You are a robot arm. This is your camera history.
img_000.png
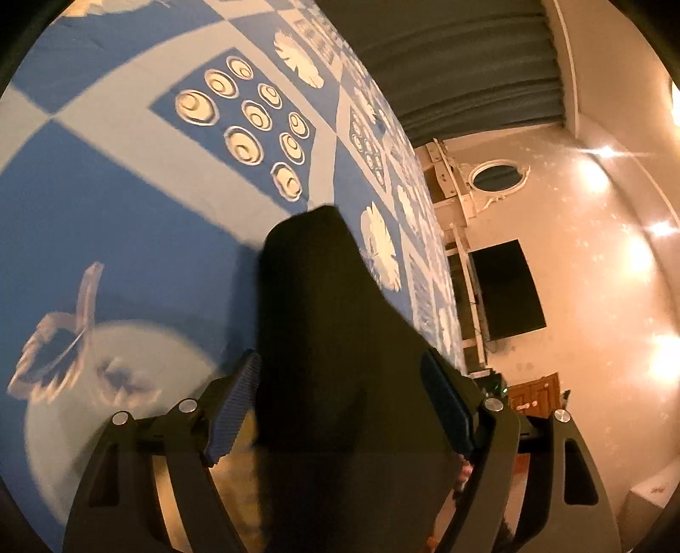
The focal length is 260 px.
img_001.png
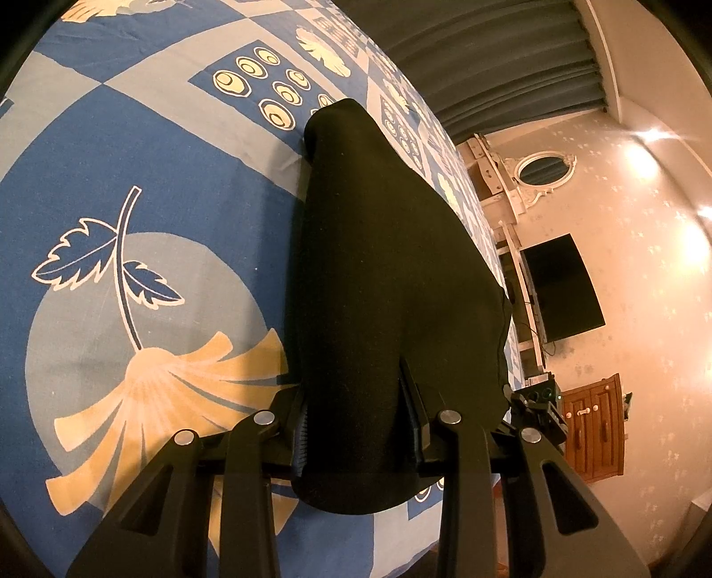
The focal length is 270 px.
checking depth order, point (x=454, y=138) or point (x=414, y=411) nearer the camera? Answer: point (x=414, y=411)
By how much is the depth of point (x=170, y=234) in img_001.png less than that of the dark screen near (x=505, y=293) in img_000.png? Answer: 169 cm
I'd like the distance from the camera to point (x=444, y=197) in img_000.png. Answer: around 226 cm
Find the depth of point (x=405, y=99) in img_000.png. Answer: around 225 cm
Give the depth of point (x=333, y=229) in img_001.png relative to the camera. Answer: around 11 cm
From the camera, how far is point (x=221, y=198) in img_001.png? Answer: around 11 cm
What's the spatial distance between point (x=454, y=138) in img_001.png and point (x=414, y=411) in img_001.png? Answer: around 335 cm
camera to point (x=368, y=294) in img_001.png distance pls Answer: around 10 cm
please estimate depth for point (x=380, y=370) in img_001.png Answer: around 9 cm
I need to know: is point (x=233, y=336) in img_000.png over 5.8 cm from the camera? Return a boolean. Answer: true
